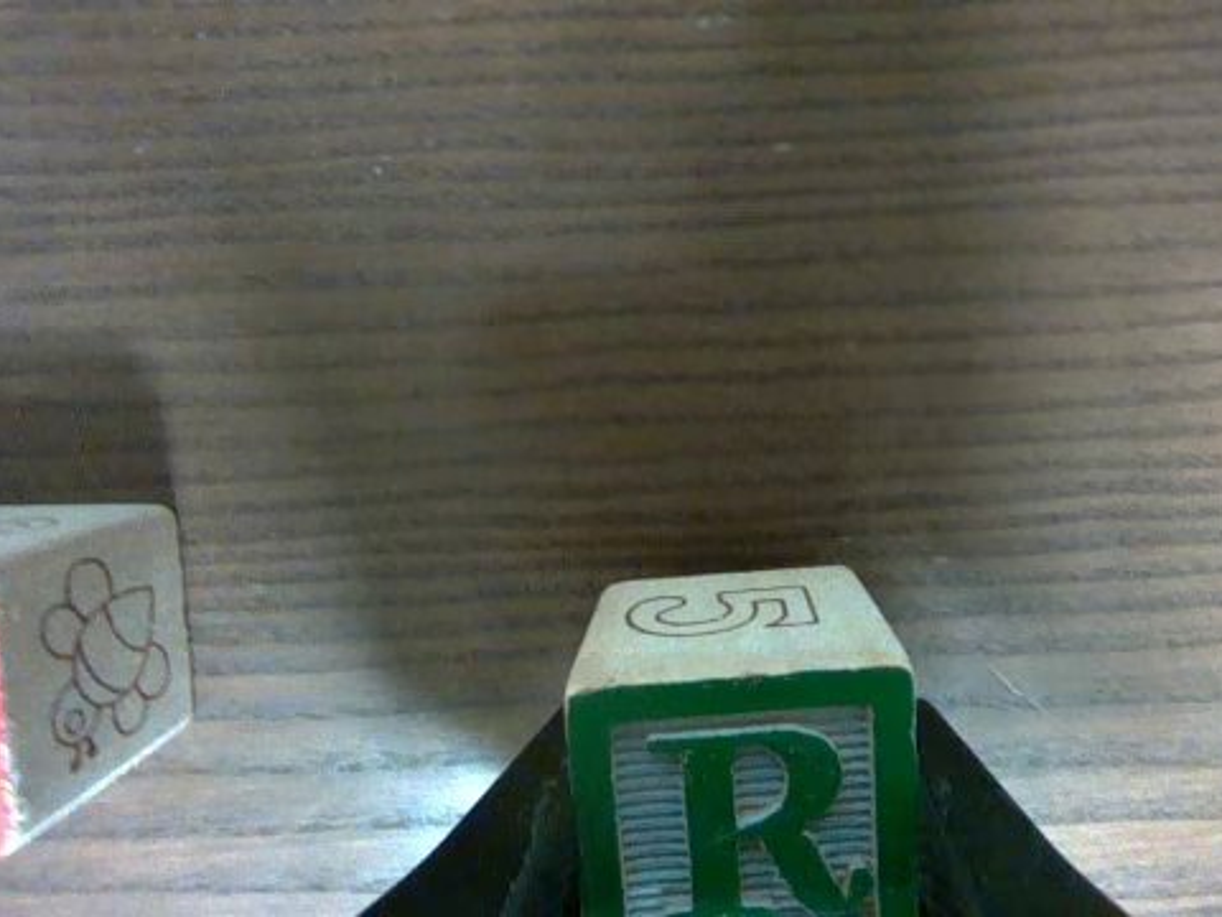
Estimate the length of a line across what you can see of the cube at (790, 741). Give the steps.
True span ≈ 3.0 cm
Edges: (568, 741), (912, 741)
Apparent span = 912 - 568 = 344 px
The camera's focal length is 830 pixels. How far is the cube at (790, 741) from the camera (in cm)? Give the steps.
Distance from the camera = focal length × true span / apparent span = 830 × 3.0 / 344 = 7.2 cm
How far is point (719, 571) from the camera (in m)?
0.11
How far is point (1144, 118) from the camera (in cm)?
10.8
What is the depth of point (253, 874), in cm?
11.3
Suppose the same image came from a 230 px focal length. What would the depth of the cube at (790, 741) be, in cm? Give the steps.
Distance from the camera = focal length × true span / apparent span = 230 × 3.0 / 344 = 2.0 cm
